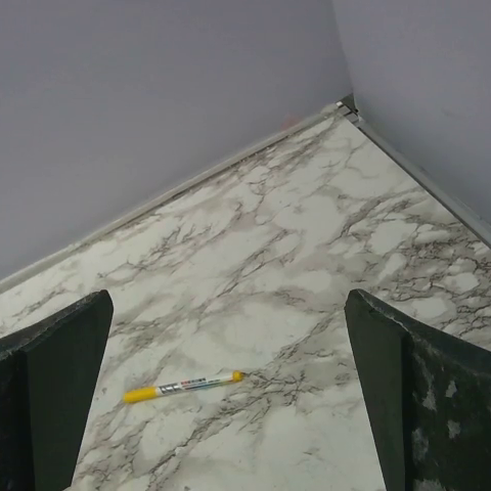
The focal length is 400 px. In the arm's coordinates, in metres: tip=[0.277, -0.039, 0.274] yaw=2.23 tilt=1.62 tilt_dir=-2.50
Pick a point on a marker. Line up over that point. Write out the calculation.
Marker: pixel (149, 393)
Spot straight below the gripper: (357, 475)
Error right in the picture ~ -0.209 m
Error up in the picture ~ 0.100 m
Picture right, in the arm's axes = (cos(yaw), sin(yaw)) = (cos(2.23), sin(2.23)) = (-0.612, 0.790)
Picture up, in the arm's axes = (-sin(yaw), cos(yaw)) = (-0.790, -0.612)
Move = error right * picture right + error up * picture up = -0.209 * (-0.612, 0.790) + 0.100 * (-0.790, -0.612) = (0.049, -0.226) m
Goal = tip + move = (0.277, -0.039) + (0.049, -0.226) = (0.326, -0.265) m
Length of the move = sqrt(0.049**2 + (-0.226)**2) = 0.231 m
Lined up before moving (within 0.02 m)? 0.231 >= 0.02, so no
